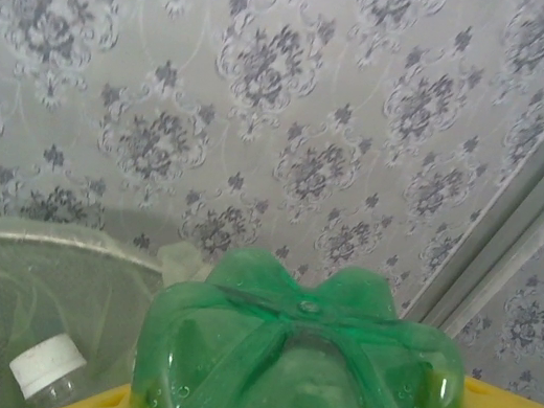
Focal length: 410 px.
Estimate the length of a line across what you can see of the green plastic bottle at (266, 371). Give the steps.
True size ≈ 6.3 cm
Edges: (135, 371), (462, 371)
Size in the image = 462 - 135 = 327 px
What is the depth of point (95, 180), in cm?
26.6
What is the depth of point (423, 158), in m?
0.32
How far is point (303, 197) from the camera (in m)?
0.32
